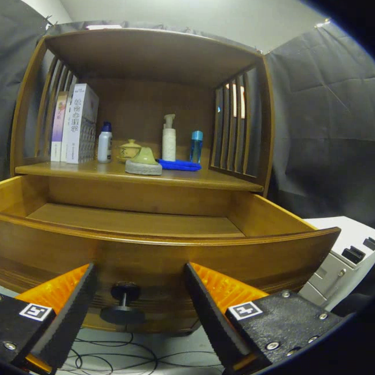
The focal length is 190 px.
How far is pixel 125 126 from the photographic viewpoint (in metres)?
0.62

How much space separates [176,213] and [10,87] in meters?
1.10

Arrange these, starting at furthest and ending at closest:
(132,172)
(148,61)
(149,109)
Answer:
(149,109), (148,61), (132,172)

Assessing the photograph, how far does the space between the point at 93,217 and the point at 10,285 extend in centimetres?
27.1

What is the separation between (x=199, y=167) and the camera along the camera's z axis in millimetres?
569

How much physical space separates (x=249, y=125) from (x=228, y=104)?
0.16 metres

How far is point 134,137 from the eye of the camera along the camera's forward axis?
0.64 metres

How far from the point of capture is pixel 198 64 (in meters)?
0.45

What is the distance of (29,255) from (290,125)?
1314mm

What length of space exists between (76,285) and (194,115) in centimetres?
70.9

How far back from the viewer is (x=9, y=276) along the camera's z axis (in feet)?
0.36

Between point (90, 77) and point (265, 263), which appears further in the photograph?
point (90, 77)

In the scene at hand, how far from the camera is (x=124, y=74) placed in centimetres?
53.3

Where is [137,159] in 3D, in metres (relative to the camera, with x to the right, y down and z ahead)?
(-0.097, -0.064, 0.360)

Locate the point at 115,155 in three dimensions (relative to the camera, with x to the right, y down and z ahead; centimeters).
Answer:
(-25.1, -13.1, 62.2)

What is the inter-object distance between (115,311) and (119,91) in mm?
721

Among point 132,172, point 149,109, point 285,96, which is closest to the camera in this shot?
point 132,172

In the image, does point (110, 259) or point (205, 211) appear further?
point (205, 211)

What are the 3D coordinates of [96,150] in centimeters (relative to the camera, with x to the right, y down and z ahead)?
(-30.1, -14.7, 57.4)

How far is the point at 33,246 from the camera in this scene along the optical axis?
112 millimetres

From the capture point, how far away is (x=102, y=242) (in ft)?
0.41

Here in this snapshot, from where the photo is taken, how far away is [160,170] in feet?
1.22

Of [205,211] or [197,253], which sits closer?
[197,253]
